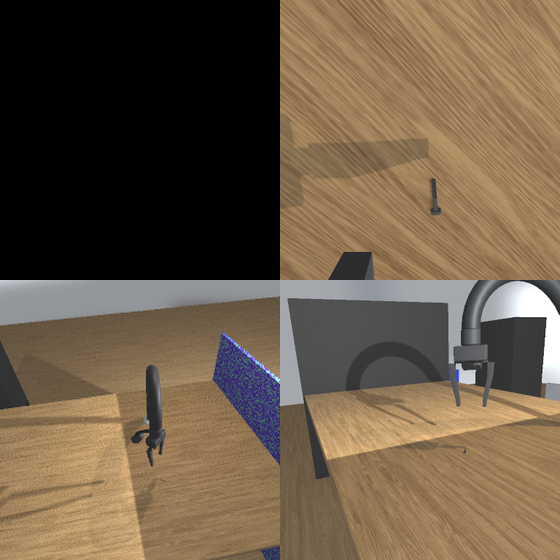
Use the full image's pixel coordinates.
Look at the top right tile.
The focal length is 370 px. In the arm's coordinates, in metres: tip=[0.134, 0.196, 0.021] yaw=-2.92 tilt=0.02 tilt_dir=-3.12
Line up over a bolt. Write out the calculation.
Bolt: at (435, 209)
Going straight down, the gripper lands at: (450, 138)
Offset right in the image ~ -0.010 m
Offset up in the image ~ -0.047 m
Image right, in the arm's axes = (cos(yaw), sin(yaw)) = (cos(-2.92), sin(-2.92)) = (-0.976, -0.220)
Image up, in the arm's axes = (-sin(yaw), cos(yaw)) = (0.220, -0.976)
Move = offset right * image right + offset up * image up = -0.010 * (-0.976, -0.220) + (-0.047) * (0.220, -0.976) = (-0.001, 0.048) m
Target = tip + move = (0.134, 0.196) + (-0.001, 0.048) = (0.133, 0.244) m
Length of the move = sqrt((-0.001)**2 + 0.048**2) = 0.048 m
Lined up before moving (within 0.02 m)? 0.048 >= 0.02, so no
